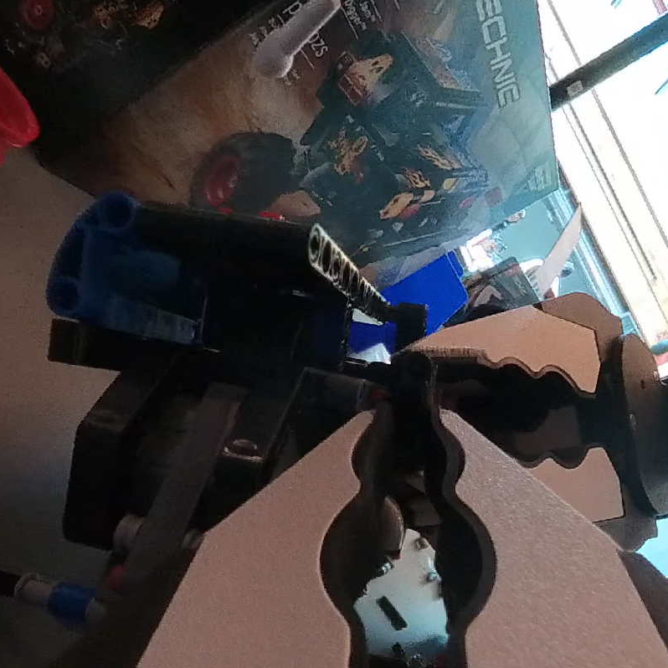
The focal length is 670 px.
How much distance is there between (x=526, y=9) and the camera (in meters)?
0.309

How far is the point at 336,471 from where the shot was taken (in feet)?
0.359

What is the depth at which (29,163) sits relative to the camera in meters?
0.274

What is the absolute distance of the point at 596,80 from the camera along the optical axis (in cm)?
150.3

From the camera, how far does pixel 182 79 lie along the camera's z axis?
0.271 m

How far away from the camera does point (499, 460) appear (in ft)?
0.362

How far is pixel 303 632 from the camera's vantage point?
0.076 metres

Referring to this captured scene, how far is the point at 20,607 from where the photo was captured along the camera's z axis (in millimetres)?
150

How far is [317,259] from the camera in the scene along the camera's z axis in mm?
145
